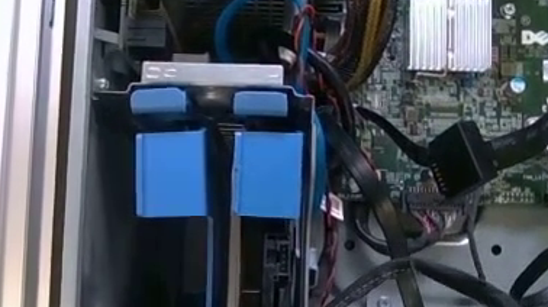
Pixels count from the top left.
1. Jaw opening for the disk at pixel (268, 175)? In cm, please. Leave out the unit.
1.9
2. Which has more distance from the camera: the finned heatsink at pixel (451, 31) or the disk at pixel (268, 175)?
finned heatsink
